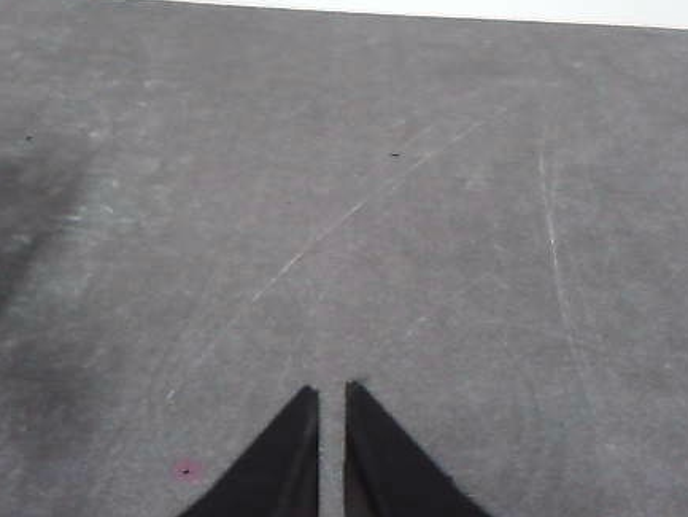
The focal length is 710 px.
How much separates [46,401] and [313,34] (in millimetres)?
446

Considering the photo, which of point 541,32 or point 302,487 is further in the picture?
point 541,32

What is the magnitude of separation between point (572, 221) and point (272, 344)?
195 mm

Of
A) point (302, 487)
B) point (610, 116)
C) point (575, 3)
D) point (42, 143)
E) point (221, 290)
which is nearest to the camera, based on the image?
point (302, 487)

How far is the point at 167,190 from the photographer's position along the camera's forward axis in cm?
39.7

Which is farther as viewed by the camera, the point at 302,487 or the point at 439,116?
the point at 439,116

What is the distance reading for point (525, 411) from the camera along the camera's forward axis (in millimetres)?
285

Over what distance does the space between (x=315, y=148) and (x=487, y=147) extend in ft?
0.374

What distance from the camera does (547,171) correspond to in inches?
17.74

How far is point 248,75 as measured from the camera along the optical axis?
1.773 ft

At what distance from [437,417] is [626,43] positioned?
0.519 m

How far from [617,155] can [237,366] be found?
0.309 m

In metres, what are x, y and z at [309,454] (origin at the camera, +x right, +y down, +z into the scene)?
(-0.005, 0.027, 0.100)

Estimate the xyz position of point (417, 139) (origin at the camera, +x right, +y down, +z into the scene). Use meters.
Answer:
(0.048, -0.079, 0.473)

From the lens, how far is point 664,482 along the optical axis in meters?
0.263

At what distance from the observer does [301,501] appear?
95 mm

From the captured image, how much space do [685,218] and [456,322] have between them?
6.99 inches

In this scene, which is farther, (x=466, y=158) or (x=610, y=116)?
(x=610, y=116)

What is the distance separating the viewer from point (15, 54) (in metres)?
0.539

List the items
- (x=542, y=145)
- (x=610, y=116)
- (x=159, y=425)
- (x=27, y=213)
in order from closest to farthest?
(x=159, y=425) → (x=27, y=213) → (x=542, y=145) → (x=610, y=116)

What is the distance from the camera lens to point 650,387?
301mm

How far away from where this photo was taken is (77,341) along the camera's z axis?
296 mm

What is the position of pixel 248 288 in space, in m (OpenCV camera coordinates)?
(-0.044, 0.014, 0.333)
